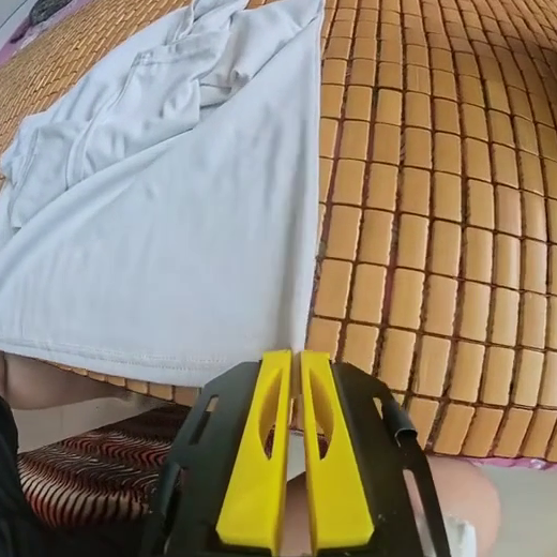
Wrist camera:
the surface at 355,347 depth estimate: 19.8 centimeters
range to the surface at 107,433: 44.7 centimeters
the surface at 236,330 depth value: 20.3 centimeters
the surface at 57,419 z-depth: 87.0 centimeters
